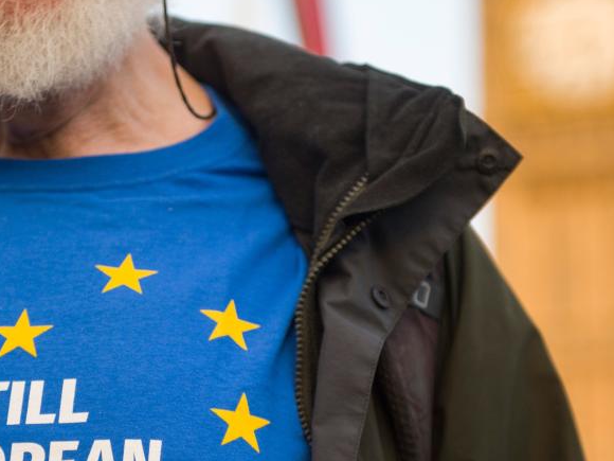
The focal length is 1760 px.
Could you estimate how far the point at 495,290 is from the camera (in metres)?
2.16

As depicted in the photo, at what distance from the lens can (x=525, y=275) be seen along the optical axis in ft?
136

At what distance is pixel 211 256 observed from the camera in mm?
2071

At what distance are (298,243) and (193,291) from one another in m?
0.18

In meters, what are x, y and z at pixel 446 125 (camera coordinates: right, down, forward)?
(0.17, -0.13, 2.13)

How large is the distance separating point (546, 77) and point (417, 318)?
37798 millimetres

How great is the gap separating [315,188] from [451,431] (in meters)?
0.34

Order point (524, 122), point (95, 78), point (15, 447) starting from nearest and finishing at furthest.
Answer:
point (15, 447) < point (95, 78) < point (524, 122)

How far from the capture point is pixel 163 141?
88.3 inches

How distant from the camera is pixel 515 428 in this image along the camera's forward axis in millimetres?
2086

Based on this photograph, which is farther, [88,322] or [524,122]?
[524,122]

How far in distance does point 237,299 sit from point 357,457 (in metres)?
0.25

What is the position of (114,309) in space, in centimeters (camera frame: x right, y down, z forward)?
(-22, 9, 201)

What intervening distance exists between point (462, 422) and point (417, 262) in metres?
0.19

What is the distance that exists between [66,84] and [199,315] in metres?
0.37

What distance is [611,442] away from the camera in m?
41.5

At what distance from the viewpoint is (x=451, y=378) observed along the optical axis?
6.76 feet

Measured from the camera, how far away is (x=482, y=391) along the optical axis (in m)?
2.05

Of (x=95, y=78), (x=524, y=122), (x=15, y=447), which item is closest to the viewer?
(x=15, y=447)

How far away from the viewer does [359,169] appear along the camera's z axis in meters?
2.15

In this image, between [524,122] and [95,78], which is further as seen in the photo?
[524,122]

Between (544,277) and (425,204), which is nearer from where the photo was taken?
(425,204)

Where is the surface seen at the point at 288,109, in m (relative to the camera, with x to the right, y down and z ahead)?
(-0.02, -0.16, 2.28)
